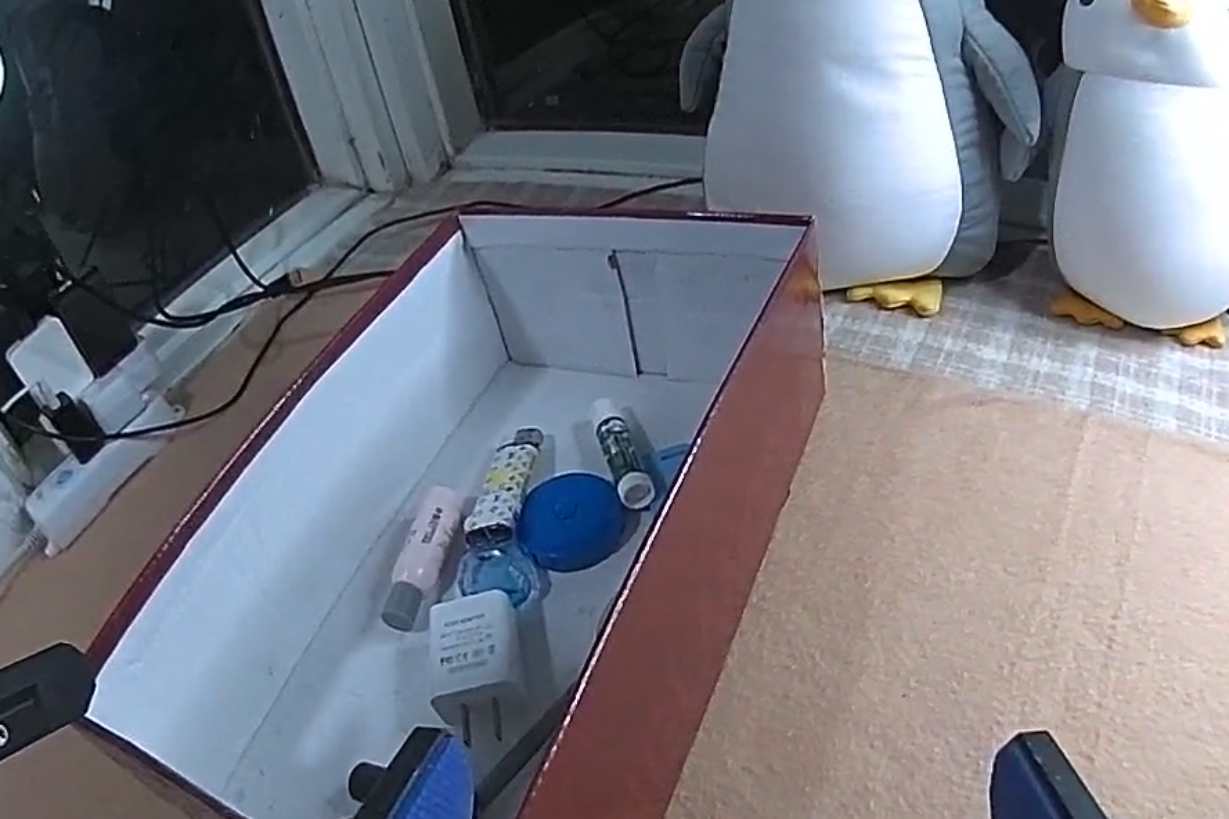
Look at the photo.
To set a sponge in the opposite half of the image from the part of the box at (x=251, y=668), should the robot put it in the left or right half?
Answer:
Right.
To centre the box at (x=251, y=668) in the next shot, should the wrist yaw left or right?
Answer:
Left.
